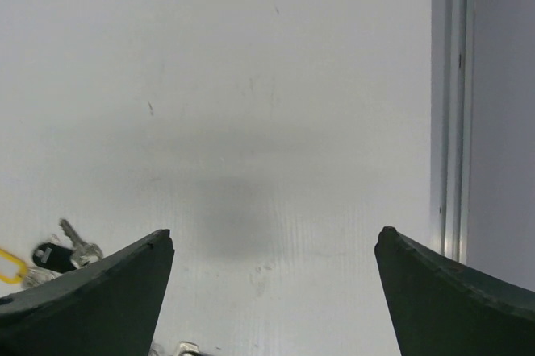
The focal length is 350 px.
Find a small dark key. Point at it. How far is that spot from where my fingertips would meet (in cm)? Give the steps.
Where the fingertips would meet: pixel (274, 235), depth ≈ 14.9 cm
Small dark key: pixel (52, 255), depth ≈ 32.3 cm
Ahead = object depth - fingertip depth = 32.3 - 14.9 = 17.4 cm
Right of the fingertips ≈ -21.0 cm
Down from the fingertips ≈ 4.0 cm
Distance = √(ahead² + right² + down²) = √(17.4² + (-21.0)² + 4.0²) = 27.6 cm
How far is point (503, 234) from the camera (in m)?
0.369
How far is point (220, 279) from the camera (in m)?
0.346
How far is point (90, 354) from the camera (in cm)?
8.3
